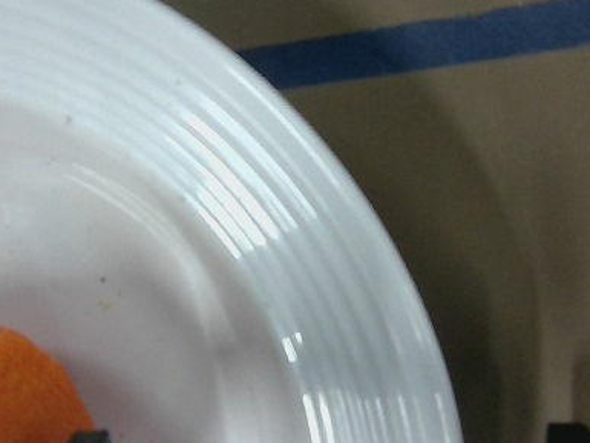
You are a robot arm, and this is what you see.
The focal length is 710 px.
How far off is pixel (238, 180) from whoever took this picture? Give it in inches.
Pixel (238, 180) sits about 5.1 inches away.
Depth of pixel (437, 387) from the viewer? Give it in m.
Depth: 0.129 metres.
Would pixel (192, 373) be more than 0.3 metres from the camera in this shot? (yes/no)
No
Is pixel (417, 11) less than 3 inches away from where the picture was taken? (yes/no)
No
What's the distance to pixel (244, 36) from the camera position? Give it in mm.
The depth is 155 millimetres.
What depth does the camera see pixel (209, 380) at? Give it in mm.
165 millimetres or so.
